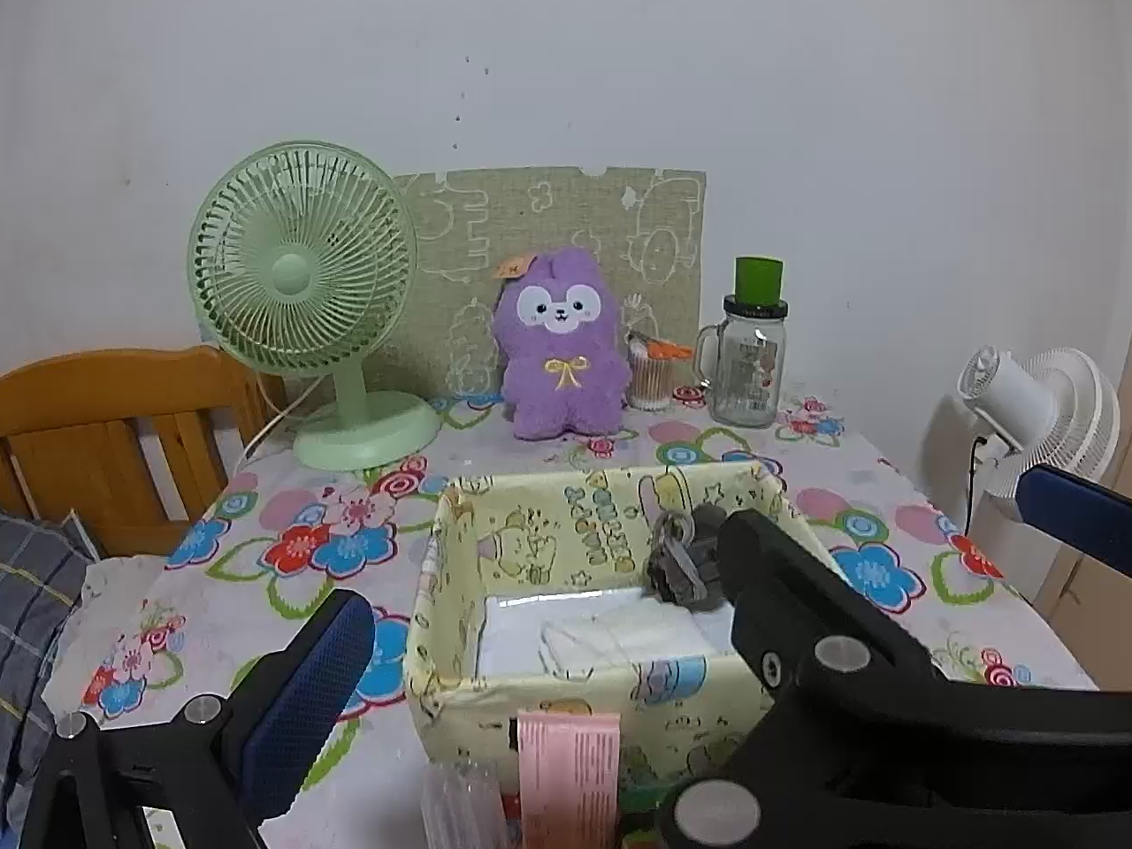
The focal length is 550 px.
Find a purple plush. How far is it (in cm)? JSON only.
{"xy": [561, 353], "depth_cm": 56.4}
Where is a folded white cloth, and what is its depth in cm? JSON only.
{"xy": [627, 636], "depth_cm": 28.6}
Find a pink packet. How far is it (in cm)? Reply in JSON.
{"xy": [569, 760], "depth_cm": 18.4}
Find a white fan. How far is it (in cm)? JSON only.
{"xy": [1043, 424], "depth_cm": 60.7}
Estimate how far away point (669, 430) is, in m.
0.60
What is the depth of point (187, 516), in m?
0.69
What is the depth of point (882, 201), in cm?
64.6
